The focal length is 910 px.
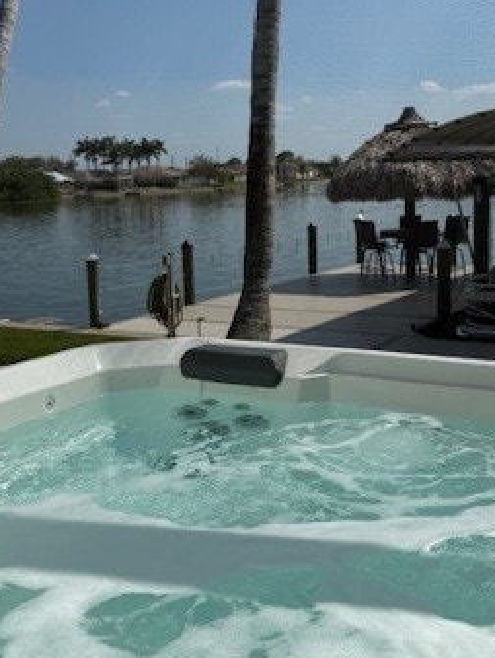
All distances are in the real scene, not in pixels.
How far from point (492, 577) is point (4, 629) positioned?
209 cm

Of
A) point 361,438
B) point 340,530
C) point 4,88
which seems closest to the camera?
point 340,530

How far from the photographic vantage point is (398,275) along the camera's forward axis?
14.3 meters

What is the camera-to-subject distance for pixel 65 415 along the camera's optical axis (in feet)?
19.8

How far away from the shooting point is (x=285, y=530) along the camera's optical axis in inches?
178

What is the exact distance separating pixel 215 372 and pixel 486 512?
7.31ft

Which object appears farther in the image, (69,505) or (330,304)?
(330,304)

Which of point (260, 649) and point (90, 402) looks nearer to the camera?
point (260, 649)

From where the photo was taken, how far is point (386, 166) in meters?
13.7

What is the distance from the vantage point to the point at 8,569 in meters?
4.20

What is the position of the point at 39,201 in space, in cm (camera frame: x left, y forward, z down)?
(1445, 6282, -889)

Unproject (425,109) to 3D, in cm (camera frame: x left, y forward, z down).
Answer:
(-293, 1493, -361)

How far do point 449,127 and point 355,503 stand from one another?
5.82 m

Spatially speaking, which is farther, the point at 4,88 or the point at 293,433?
the point at 4,88

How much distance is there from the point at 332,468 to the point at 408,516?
2.39 feet

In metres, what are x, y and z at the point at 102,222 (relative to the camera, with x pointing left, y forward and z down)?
(5.99, 37.27, -4.38)

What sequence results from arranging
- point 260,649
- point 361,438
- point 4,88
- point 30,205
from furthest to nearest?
1. point 30,205
2. point 4,88
3. point 361,438
4. point 260,649

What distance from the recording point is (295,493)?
4.97 metres

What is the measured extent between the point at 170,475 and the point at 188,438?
57cm

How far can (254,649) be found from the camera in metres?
3.56

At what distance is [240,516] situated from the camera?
470 centimetres

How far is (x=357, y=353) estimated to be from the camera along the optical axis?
6091 mm

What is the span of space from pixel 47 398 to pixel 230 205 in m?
46.6
